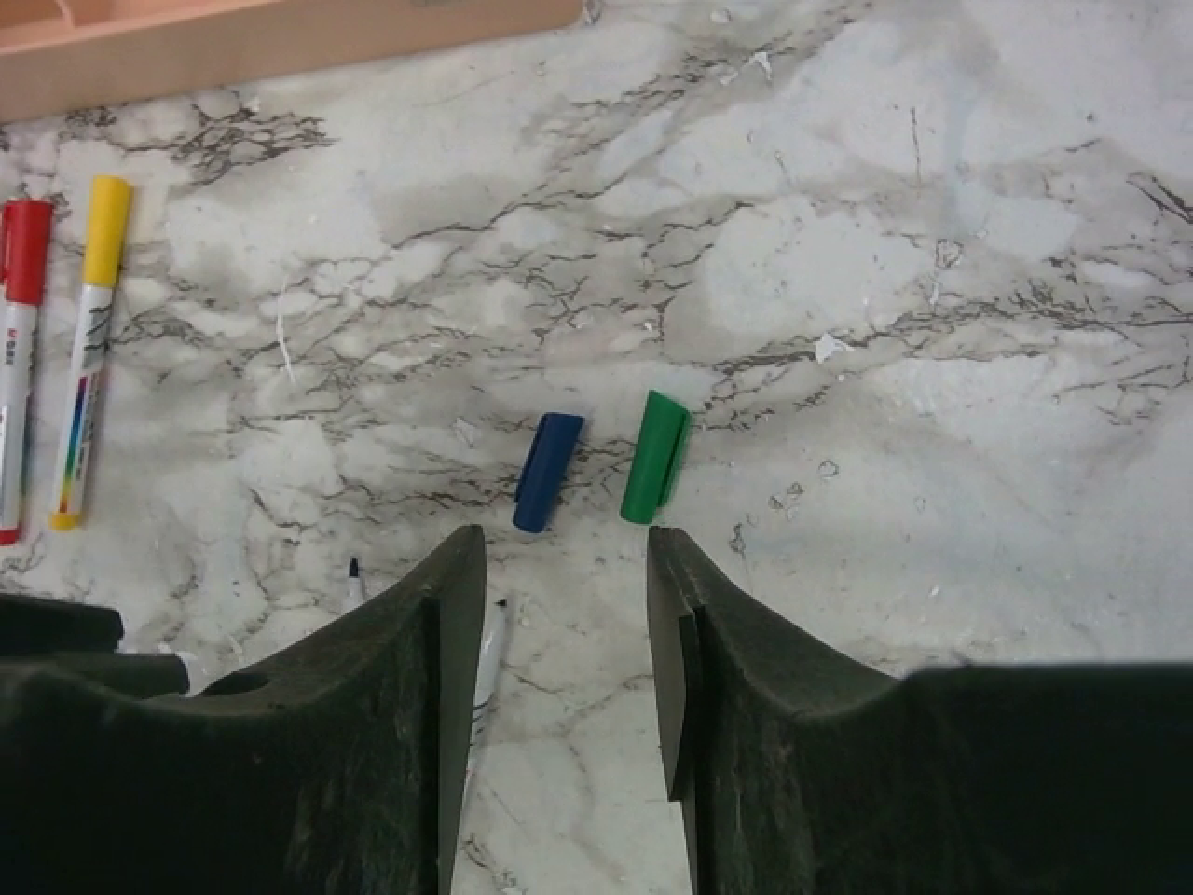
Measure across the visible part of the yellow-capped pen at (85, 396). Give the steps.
Actual span: about 13.9 cm
Edges: (68, 528), (114, 178)
Span in the image = sqrt((114 - 68)^2 + (528 - 178)^2) = 353 px
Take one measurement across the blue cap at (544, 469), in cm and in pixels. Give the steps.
Actual span: about 4.1 cm
Edges: (522, 530), (564, 414)
Span in the image = sqrt((564 - 522)^2 + (530 - 414)^2) = 123 px
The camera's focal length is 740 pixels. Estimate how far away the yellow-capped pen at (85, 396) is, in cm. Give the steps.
Depth = focal length * actual span / span in the image = 740 * 13.9 / 353 = 29.1 cm
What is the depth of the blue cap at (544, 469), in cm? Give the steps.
Depth = focal length * actual span / span in the image = 740 * 4.1 / 123 = 24.7 cm
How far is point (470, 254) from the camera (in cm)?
25.1
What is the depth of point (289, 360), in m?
0.271
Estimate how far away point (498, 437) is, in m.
0.252
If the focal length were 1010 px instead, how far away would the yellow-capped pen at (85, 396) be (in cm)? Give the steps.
Depth = focal length * actual span / span in the image = 1010 * 13.9 / 353 = 39.8 cm
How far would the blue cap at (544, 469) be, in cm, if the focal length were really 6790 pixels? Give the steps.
Depth = focal length * actual span / span in the image = 6790 * 4.1 / 123 = 226.3 cm
